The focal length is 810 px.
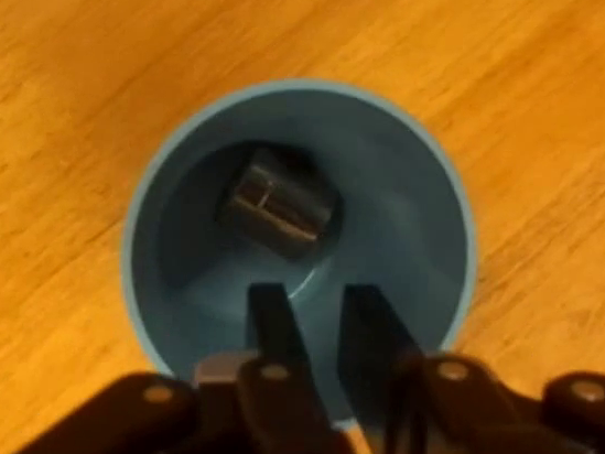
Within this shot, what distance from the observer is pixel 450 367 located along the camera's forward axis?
13.3 centimetres

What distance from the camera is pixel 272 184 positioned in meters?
0.238

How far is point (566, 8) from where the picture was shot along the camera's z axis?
26.4 cm

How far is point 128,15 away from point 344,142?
7.8cm

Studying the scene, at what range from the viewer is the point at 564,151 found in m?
0.267

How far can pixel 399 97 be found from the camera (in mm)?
256

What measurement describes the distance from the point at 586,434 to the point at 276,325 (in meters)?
0.054

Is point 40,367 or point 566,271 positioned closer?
point 40,367

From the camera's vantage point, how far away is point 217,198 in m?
0.243

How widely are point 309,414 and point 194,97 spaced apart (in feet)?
0.495

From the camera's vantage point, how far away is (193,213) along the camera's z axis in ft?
0.798

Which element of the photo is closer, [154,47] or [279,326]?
[279,326]

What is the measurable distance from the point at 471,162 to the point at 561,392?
5.59 inches

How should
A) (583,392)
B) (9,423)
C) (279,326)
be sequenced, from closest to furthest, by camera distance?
(583,392) < (279,326) < (9,423)

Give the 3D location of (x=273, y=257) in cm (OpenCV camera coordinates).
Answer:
(-0.9, 0.9, 25.0)

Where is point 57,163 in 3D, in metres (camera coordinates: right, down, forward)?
(-0.074, -0.019, 0.238)

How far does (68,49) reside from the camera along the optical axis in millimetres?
236

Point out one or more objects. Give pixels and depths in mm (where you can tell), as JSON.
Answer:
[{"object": "cup", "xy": [433, 230]}, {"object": "silver metal block", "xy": [280, 203], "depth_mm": 239}]
